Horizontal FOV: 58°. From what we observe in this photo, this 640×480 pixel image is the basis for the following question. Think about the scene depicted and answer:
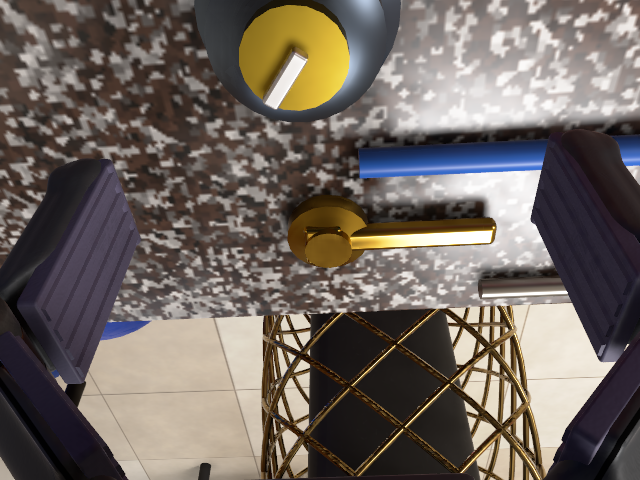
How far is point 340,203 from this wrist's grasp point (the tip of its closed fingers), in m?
0.106

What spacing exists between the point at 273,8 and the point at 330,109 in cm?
3.8

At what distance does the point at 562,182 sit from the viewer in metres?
0.118

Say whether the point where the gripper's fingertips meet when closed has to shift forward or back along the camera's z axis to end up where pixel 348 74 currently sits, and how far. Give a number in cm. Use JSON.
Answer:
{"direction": "forward", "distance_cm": 2.9}

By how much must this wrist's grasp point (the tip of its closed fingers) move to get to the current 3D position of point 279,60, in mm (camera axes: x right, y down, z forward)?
(-13, -36, 20)

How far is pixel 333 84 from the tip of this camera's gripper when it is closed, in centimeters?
3.9

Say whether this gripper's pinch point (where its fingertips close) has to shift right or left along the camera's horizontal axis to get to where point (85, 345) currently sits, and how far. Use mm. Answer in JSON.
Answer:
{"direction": "left", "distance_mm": 49}

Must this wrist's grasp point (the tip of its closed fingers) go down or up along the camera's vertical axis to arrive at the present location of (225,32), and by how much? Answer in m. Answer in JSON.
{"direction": "up", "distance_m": 0.044}

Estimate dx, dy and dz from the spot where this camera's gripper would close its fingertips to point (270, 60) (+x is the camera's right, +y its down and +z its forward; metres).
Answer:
(-0.016, -0.036, 0.020)

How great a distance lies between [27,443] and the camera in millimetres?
83

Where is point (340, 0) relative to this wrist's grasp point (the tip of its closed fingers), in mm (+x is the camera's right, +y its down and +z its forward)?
(3, -50, 15)

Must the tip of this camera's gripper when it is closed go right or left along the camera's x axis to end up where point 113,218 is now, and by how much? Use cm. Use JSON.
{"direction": "left", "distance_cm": 4.8}

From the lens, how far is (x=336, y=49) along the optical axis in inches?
6.04

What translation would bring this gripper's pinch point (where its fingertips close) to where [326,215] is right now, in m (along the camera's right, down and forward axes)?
(0.000, 0.002, 0.104)

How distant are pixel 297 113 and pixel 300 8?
0.035m

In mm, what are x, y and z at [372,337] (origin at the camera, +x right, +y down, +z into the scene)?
(101, 187, 1104)

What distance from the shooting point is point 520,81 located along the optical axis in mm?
210

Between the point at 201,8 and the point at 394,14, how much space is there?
5.9 cm

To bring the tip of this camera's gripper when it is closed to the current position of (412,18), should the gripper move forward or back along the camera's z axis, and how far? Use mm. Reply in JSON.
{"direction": "forward", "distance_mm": 59}

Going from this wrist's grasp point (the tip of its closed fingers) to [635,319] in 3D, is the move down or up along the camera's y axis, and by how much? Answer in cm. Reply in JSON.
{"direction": "down", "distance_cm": 2.6}
